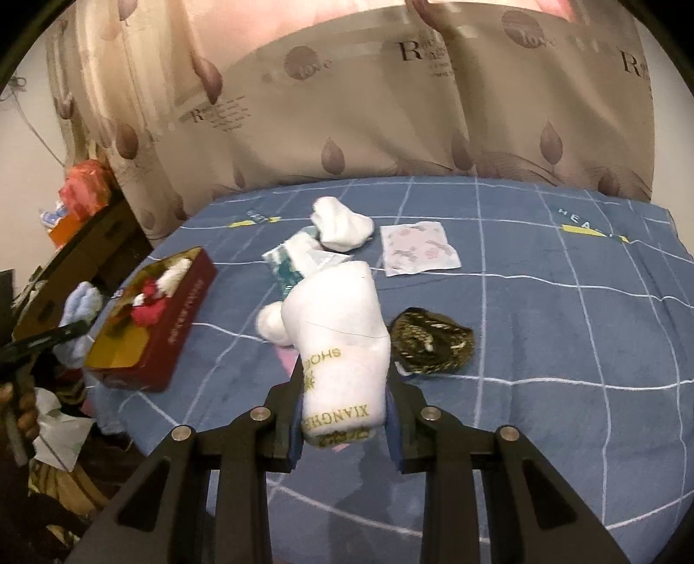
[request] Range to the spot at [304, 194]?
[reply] 53.5 cm
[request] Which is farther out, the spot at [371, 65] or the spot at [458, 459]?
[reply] the spot at [371, 65]
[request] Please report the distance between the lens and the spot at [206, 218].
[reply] 61.0 cm
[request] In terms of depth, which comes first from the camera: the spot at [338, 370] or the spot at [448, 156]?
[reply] the spot at [338, 370]
